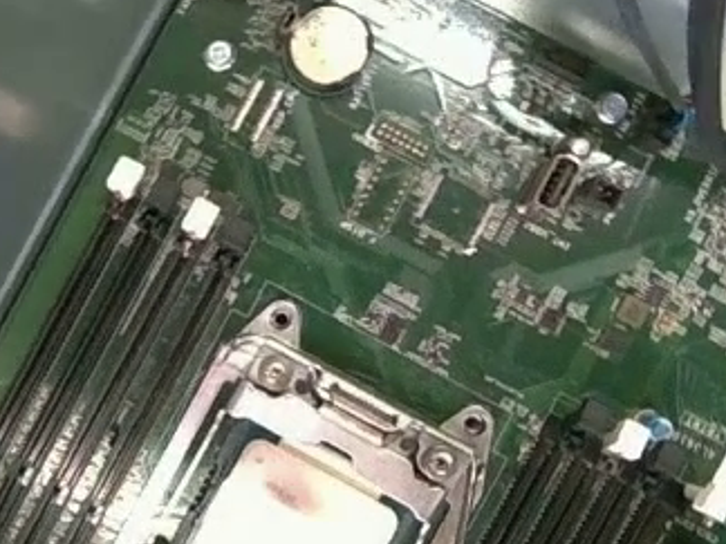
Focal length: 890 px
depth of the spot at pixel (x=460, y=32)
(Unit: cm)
23.4 centimetres
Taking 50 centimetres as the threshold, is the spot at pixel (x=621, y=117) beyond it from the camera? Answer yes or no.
no
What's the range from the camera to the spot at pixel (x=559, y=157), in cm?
22.3 centimetres
